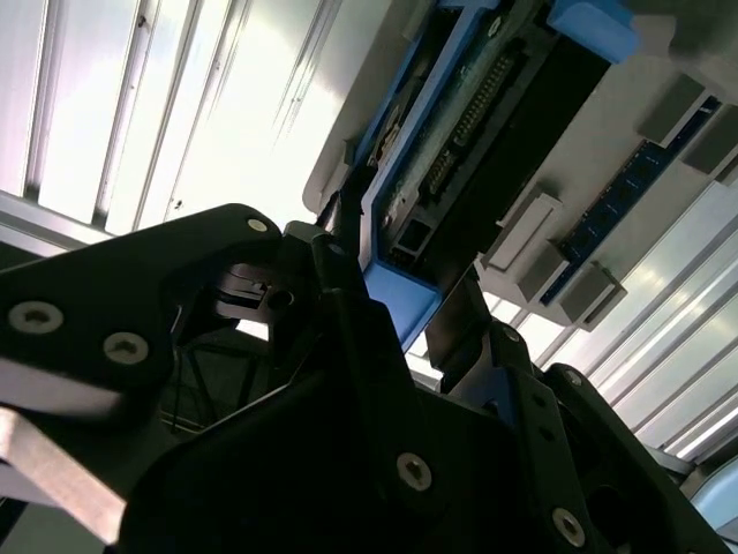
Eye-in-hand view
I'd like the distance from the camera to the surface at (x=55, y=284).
6.7 centimetres from the camera.
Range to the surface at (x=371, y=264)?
It's 11.5 centimetres away.
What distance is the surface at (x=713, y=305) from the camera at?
Somewhere near 31.9 centimetres.
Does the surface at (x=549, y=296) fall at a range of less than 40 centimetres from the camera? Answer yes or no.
Yes.
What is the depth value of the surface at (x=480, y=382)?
Roughly 10.9 centimetres from the viewpoint.
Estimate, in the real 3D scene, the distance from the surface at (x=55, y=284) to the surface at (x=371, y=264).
They're about 6.7 centimetres apart.
